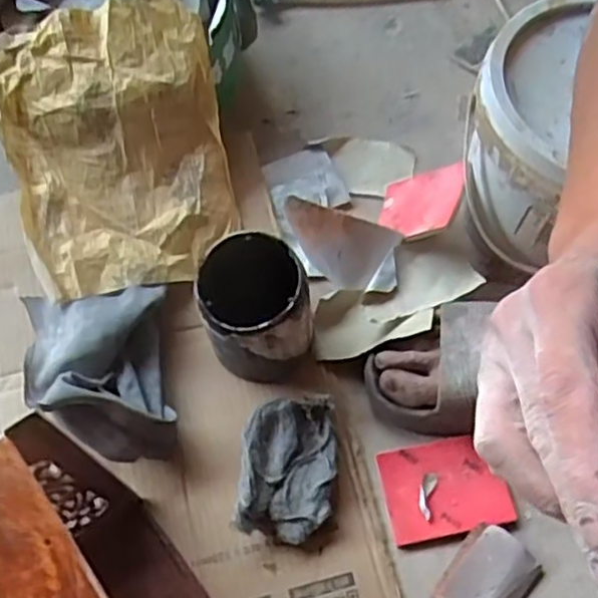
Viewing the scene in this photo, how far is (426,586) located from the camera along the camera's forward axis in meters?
0.554

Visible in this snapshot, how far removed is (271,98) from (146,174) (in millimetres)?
174

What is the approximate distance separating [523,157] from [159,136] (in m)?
0.321

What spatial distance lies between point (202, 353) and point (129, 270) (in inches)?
3.82

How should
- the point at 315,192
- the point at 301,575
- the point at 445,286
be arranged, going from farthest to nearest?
1. the point at 315,192
2. the point at 445,286
3. the point at 301,575

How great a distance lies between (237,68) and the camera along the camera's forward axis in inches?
28.33

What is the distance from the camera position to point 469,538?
564 millimetres

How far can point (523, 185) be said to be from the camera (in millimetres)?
542

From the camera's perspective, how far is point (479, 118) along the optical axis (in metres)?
0.557

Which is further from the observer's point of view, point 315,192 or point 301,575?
point 315,192

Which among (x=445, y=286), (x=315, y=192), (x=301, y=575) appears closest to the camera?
(x=301, y=575)

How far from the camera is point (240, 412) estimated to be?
62.1cm

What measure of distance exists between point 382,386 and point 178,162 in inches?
11.04

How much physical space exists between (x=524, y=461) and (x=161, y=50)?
519 mm

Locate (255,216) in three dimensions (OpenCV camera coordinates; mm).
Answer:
(-42, -80, 686)

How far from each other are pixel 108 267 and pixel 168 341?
83mm

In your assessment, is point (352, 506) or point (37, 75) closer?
point (352, 506)

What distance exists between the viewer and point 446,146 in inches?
27.97

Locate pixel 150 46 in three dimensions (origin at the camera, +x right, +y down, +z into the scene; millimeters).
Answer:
(-134, -228, 640)

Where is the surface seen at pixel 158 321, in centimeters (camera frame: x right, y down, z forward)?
(-12.6, 2.0, 63.7)

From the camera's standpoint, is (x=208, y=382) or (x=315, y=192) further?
(x=315, y=192)

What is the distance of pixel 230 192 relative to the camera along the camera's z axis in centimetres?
67.5

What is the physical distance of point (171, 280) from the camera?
643 millimetres
